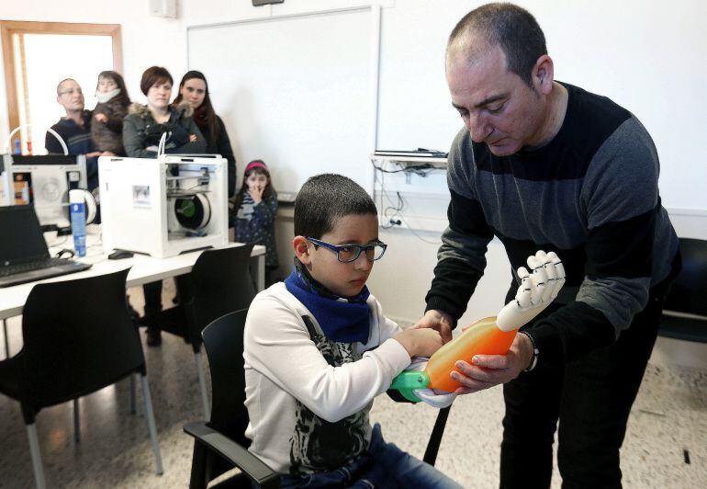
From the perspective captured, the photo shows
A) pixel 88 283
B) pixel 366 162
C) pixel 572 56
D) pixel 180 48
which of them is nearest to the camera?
pixel 88 283

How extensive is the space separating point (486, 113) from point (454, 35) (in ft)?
0.56

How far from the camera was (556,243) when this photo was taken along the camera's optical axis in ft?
4.03

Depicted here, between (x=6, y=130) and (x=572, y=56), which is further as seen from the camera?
(x=6, y=130)

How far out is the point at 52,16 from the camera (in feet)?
15.4

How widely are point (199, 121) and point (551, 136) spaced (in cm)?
305

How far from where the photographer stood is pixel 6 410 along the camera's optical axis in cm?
239

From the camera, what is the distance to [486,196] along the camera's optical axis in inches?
51.6

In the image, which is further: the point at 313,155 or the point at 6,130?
the point at 6,130

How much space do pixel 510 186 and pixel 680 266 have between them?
0.52 metres

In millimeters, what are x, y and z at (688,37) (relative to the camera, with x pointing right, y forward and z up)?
(1797, 2799, 1111)

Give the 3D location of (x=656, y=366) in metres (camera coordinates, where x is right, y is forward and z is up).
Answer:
(1.81, 3.10, -0.72)

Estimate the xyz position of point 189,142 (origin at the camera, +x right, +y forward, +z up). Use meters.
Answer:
(-1.03, 3.28, 0.64)

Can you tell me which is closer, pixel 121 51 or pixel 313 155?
pixel 313 155

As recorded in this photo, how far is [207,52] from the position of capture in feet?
14.3

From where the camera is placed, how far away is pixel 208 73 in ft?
14.4

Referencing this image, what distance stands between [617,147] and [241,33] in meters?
3.72

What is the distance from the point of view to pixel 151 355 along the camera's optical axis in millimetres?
3070

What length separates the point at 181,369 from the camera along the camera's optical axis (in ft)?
9.49

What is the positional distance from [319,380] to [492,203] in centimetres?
63

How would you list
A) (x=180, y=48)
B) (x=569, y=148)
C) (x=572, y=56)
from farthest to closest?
1. (x=180, y=48)
2. (x=572, y=56)
3. (x=569, y=148)

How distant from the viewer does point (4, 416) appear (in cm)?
234

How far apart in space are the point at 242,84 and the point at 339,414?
3.72m
